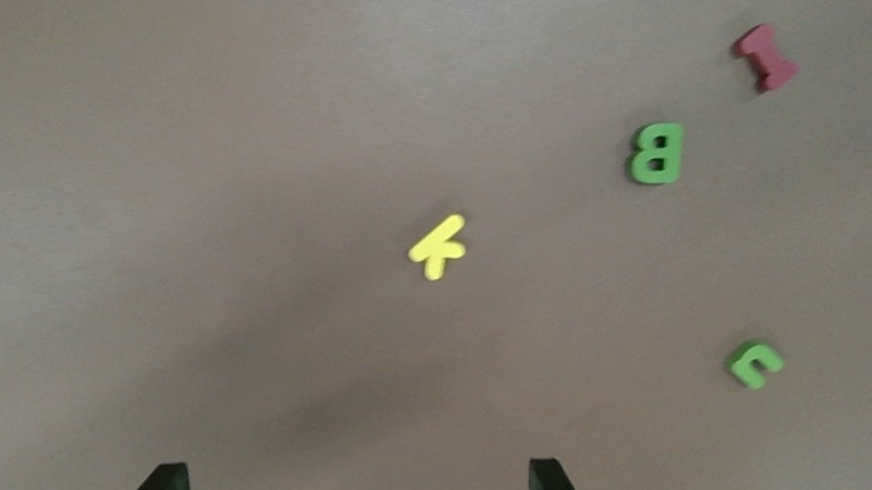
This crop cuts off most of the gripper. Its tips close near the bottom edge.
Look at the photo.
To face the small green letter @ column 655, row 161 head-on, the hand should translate 6 inches right and 4 inches up.
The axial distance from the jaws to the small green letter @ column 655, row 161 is 6 inches.
